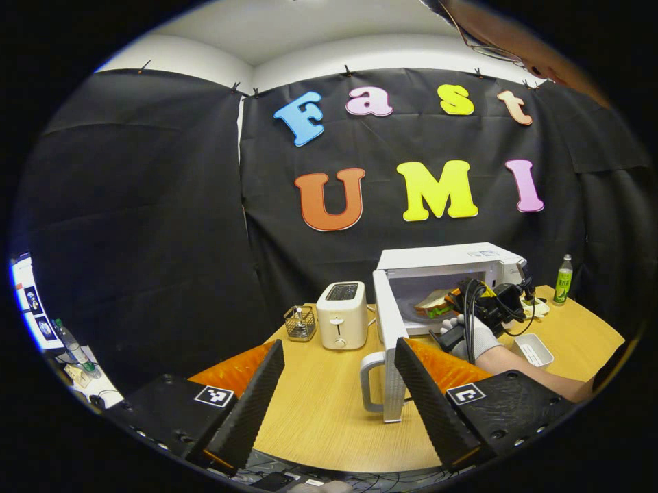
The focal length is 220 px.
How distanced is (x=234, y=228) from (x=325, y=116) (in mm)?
697

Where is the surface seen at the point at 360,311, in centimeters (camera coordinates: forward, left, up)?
(51.0, -7.5, -18.0)

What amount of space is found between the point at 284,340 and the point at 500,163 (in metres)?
1.18

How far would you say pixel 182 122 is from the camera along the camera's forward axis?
0.60 metres

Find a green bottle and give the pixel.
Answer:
(564, 279)

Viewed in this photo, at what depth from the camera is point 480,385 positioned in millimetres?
58

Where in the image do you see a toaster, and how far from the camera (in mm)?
[341, 314], 501 mm

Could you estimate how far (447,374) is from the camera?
0.273ft

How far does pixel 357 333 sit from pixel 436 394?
0.48m

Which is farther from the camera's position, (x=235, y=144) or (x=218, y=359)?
(x=235, y=144)

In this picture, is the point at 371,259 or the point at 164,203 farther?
the point at 371,259

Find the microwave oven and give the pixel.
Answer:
[449,274]

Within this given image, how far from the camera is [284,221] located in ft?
3.00

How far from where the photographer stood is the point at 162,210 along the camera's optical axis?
1.909ft

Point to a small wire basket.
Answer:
[301, 323]

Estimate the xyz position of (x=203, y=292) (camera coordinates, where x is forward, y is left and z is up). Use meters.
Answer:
(0.710, 0.472, -0.193)

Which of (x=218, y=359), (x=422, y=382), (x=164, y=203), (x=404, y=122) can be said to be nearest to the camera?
(x=422, y=382)

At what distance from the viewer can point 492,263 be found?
41.8 centimetres

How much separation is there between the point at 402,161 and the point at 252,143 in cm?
69.5

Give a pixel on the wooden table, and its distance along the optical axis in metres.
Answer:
[325, 410], 0.307 metres

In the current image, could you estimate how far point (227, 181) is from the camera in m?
0.82

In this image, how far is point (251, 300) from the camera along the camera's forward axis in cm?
90.3
